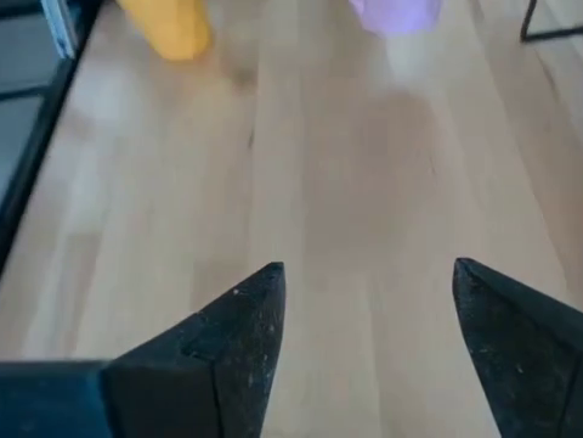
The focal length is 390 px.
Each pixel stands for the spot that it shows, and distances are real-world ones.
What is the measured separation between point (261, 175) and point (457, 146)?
175mm

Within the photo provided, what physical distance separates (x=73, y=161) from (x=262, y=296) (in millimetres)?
415

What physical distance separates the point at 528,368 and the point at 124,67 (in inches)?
20.76

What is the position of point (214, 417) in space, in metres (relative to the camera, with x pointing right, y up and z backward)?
(-0.012, -0.031, -0.062)

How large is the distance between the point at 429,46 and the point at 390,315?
0.927 ft

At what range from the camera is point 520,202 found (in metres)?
0.29

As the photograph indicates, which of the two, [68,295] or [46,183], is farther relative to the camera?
[46,183]

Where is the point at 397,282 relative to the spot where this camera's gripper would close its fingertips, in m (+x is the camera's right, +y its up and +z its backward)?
(0.057, -0.029, -0.179)

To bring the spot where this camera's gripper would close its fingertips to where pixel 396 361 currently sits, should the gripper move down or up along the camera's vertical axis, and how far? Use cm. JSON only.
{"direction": "down", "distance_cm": 7.8}

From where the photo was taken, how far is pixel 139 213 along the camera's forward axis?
1.231 ft

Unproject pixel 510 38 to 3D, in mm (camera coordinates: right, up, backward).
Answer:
(220, 182, -376)

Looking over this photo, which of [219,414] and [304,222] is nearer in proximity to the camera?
[219,414]

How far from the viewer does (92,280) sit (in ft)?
1.15

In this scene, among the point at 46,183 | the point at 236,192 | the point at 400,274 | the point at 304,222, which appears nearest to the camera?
the point at 400,274

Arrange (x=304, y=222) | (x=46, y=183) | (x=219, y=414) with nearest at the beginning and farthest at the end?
(x=219, y=414)
(x=304, y=222)
(x=46, y=183)

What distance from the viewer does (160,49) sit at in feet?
1.51

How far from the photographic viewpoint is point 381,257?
0.981ft

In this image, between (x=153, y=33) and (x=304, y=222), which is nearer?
(x=304, y=222)

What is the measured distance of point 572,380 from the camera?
0.06 m

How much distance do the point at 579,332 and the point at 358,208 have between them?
10.41 inches

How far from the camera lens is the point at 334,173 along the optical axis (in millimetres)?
347

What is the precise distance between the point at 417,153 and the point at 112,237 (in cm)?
27.9

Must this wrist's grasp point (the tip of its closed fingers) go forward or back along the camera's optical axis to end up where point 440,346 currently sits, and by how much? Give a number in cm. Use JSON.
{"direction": "forward", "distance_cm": 15.1}

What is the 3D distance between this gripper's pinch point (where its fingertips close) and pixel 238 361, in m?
0.05

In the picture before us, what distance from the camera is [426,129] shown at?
0.35 metres

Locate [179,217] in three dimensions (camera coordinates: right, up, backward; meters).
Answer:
(-0.098, 0.002, -0.363)

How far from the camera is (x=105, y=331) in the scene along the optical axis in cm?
32.4
